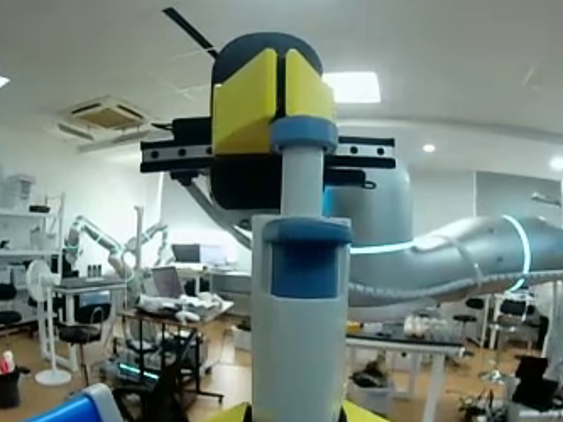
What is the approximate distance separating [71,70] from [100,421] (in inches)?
129.05

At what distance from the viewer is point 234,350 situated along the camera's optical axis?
3.656 meters

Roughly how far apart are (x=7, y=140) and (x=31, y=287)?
8.814ft

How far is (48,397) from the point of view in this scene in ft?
6.363

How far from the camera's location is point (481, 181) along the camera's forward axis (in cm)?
475.7

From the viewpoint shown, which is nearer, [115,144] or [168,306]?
[168,306]

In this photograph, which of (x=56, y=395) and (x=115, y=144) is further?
(x=115, y=144)

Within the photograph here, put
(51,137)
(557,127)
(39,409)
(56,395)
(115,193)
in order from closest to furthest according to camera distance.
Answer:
(39,409) → (56,395) → (557,127) → (51,137) → (115,193)

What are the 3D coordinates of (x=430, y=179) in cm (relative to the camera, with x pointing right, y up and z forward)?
(217.8, 51.6, 498.6)

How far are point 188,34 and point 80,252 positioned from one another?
1.912 meters

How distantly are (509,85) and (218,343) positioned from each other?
3.950 m

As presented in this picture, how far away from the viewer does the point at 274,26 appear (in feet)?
7.277

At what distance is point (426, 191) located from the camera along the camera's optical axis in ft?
16.318

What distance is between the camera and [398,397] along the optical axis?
2.498 m

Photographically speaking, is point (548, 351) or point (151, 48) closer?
point (548, 351)

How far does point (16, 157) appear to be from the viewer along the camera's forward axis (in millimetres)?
3829

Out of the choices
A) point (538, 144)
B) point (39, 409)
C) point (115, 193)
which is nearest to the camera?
point (39, 409)

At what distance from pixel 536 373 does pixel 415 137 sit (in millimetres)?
2846

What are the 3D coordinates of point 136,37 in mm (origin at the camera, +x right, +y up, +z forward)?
(-1054, 1316, 2277)

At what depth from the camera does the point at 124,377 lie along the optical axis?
94.16 inches

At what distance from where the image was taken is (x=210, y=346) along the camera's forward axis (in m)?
3.726

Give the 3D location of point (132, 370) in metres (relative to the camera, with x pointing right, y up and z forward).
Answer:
(-1.138, -1.161, 2.340)

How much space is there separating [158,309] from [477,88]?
297.0 cm
